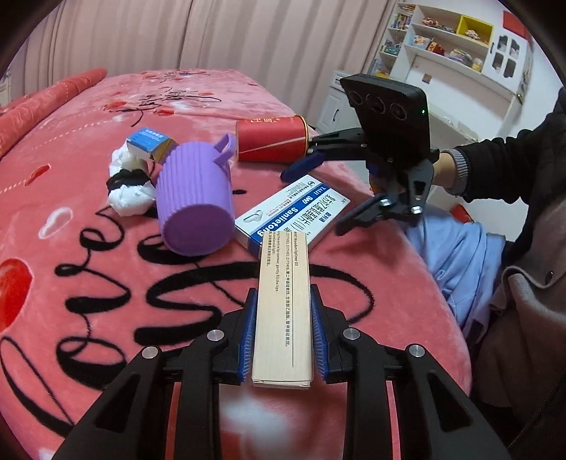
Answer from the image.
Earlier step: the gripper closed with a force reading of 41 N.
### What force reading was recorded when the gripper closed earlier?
The recorded force reading was 41 N.

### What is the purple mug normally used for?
It is normally used for holding drinks.

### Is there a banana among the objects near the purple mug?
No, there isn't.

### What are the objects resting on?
They are on a bed covered with a reddish-pink sheet that has a black pattern.

### Work out whether the object at (195, 198) or the object at (283, 311) is the more distant one.
the object at (195, 198)

### The object at (283, 311) — how wide is it in reality?
26mm

